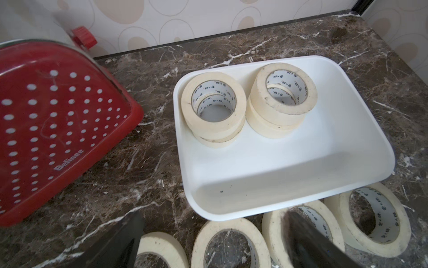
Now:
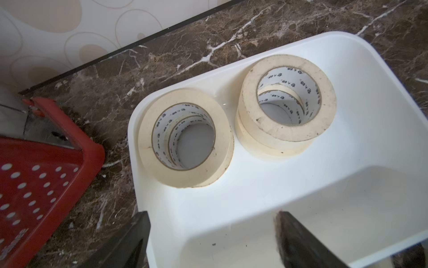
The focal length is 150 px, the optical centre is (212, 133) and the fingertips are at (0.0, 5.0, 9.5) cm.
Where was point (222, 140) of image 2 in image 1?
[241, 107]
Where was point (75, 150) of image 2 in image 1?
[127, 102]
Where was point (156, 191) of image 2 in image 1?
[186, 140]
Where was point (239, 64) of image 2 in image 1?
[255, 64]
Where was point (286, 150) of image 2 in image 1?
[282, 126]
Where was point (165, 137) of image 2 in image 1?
[195, 105]
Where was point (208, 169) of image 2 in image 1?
[230, 123]
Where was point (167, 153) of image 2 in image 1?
[197, 114]
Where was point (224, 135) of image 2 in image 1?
[242, 103]
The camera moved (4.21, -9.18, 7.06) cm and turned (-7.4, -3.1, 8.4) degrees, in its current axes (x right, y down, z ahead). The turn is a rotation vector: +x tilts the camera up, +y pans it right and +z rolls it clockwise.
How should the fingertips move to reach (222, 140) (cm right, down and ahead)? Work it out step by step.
Match in image 1: (241, 107)
Lens distortion: small
Corrected for the turn = (241, 107) rotated by (7.4, 3.1, -8.4) degrees = (245, 81)
Parallax in y = 81 - 140 = -59 px
Pixels from centre = 81 - 133 = -52 px
Depth = (focal length * move down - pixels from centre * move ahead) / parallax = (150 * (-9.18) - (-52) * 7.06) / (-59) = (-1377 - (-367.12)) / (-59) = -1009.88 / (-59) = 17.1 cm
Right of the camera = (x - centre x) * depth / focal length = (222 - 212) * 17.1 / 150 = 1.1 cm
Down from the camera = (y - centre y) * depth / focal length = (140 - 133) * 17.1 / 150 = 0.8 cm
Offset = (right, down, depth) - fingertips = (1.1, 0.8, 17.1) - (0.0, 5.0, 9.5) = (1.1, -4.2, 7.6) cm
Would closing now pinch that exact spot? no
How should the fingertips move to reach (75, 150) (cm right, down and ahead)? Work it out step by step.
Match in image 1: (127, 102)
Lens distortion: small
Corrected for the turn = (127, 102) rotated by (7.4, 3.1, -8.4) degrees = (130, 95)
Parallax in x = 130 - 75 = 55 px
Pixels from centre = 130 - 212 = -82 px
Depth = (focal length * move right - pixels from centre * move ahead) / parallax = (150 * 4.21 - (-82) * 7.06) / 55 = (631.5 - (-578.92)) / 55 = 1210.42 / 55 = 22.0 cm
Right of the camera ~ -20.0 cm
Down from the camera ~ 2.3 cm
Offset = (right, down, depth) - fingertips = (-20.0, 2.3, 22.0) - (0.0, 5.0, 9.5) = (-20.0, -2.7, 12.5) cm
Would closing now pinch that exact spot? no
